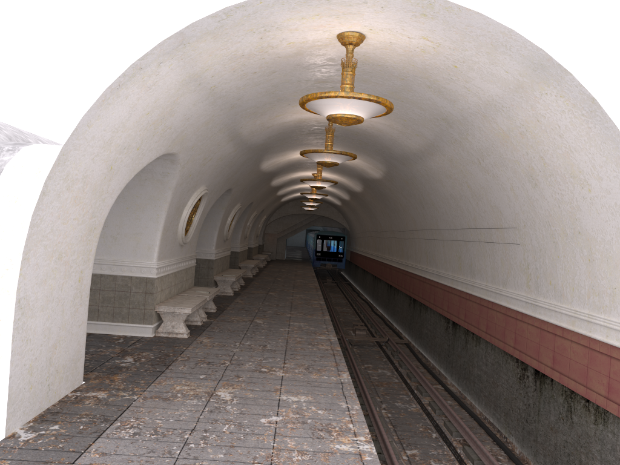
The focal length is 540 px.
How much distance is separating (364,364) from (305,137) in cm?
552

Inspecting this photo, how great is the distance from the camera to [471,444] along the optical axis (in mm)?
7551

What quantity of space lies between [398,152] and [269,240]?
2467cm

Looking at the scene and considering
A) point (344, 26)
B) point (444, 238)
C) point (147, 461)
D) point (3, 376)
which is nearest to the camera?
point (147, 461)

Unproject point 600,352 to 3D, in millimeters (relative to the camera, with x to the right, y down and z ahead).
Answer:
(3079, 1266, 5683)

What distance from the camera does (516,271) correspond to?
7.93 metres

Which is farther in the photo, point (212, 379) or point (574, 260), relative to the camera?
point (212, 379)

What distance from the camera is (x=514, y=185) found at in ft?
23.6

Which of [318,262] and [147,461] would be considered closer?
[147,461]

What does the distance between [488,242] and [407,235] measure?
22.4ft

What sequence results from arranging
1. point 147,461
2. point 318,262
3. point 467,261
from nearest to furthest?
point 147,461 < point 467,261 < point 318,262

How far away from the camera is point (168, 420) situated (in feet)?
16.9

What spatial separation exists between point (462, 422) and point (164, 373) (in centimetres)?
449

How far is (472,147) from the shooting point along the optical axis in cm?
763

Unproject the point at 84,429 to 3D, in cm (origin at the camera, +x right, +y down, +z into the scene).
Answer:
(-201, 175, 478)

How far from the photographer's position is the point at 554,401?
6806 millimetres

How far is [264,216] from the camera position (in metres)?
28.1

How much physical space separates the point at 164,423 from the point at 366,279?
21.4 meters

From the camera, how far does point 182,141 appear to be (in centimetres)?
730

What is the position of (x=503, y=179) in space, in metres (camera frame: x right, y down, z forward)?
(2.67, -0.73, 7.42)

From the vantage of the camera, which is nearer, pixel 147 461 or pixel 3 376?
pixel 147 461

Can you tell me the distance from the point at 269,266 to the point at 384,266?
9385 mm

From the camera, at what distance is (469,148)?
7.74m
